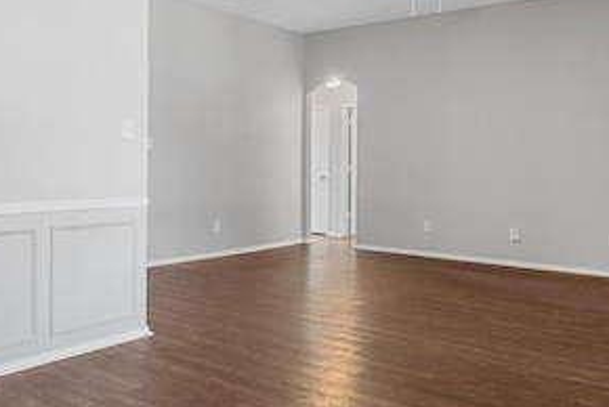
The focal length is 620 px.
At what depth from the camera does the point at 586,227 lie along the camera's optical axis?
6663 mm

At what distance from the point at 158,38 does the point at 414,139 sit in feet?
10.9

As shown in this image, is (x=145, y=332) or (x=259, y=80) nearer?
(x=145, y=332)

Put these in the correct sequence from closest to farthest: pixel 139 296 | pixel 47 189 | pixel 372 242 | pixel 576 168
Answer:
pixel 47 189, pixel 139 296, pixel 576 168, pixel 372 242

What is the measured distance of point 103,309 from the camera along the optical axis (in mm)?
3654

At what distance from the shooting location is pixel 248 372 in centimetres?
332

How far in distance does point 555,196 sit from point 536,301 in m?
1.86

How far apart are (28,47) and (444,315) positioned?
338 cm

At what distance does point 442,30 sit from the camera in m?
7.33

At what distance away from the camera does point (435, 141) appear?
24.7 ft

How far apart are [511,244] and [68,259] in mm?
5135

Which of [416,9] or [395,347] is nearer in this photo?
[395,347]

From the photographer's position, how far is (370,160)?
7.99 meters

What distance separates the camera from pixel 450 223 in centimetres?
750

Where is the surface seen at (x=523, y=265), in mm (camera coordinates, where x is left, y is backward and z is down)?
(-2324, -7028, 637)

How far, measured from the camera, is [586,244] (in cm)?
668

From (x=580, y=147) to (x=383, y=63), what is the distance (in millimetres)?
2457

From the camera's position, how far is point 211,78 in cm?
699

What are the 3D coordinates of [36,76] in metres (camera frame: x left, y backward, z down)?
(1.44, -3.14, -0.68)

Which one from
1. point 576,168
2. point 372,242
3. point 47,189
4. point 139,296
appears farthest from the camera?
point 372,242

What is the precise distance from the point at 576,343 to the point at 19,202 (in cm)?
344

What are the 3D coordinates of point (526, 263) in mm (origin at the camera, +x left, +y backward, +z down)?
(-2345, -7024, 614)

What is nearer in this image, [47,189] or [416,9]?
[47,189]
